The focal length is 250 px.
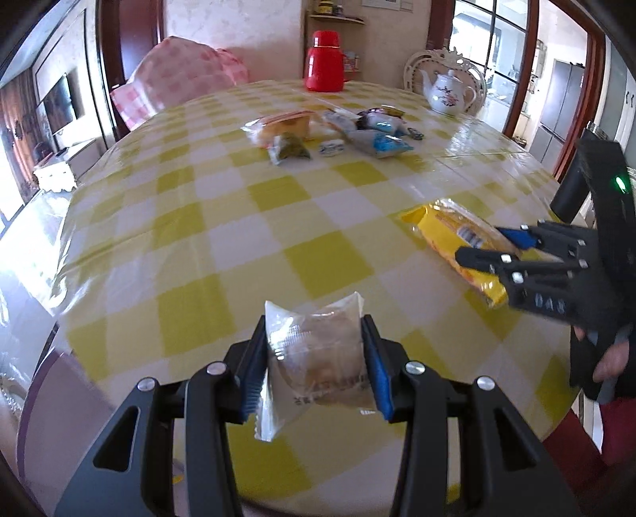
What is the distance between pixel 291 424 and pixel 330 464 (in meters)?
0.033

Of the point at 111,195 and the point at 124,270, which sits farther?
the point at 111,195

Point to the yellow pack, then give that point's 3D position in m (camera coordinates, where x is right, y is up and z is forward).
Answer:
(449, 227), at (0.111, 0.029, 0.183)

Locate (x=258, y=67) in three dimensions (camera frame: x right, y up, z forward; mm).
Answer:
(-352, 1167, 1094)

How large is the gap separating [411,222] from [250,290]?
6.70 inches

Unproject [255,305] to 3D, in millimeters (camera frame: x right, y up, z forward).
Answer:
(-44, -31, 169)

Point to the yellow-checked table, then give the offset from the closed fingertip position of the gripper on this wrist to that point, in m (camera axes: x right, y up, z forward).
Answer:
(223, 223), offset (-0.091, 0.072, 0.094)

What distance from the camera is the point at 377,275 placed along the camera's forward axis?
0.191 metres

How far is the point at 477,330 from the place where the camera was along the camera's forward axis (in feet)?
0.521

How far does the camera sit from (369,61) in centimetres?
116.6

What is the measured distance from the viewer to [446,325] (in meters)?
0.163

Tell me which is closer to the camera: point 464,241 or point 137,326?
point 137,326

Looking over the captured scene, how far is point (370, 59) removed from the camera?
3.801 feet

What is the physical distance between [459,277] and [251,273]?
178mm

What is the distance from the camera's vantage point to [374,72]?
4.001ft

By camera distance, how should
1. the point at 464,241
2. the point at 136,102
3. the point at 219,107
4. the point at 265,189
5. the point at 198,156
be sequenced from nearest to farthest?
the point at 464,241 < the point at 265,189 < the point at 198,156 < the point at 219,107 < the point at 136,102

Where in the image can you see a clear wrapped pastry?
(318,358)

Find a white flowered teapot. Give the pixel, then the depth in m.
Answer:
(447,90), 0.559 m

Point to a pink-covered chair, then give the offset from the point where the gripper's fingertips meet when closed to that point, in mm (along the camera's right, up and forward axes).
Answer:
(183, 80), offset (-665, 937, 697)

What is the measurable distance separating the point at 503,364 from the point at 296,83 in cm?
107.5

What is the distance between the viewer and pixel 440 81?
564 millimetres

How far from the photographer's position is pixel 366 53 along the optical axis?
1128mm

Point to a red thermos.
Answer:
(325, 62)
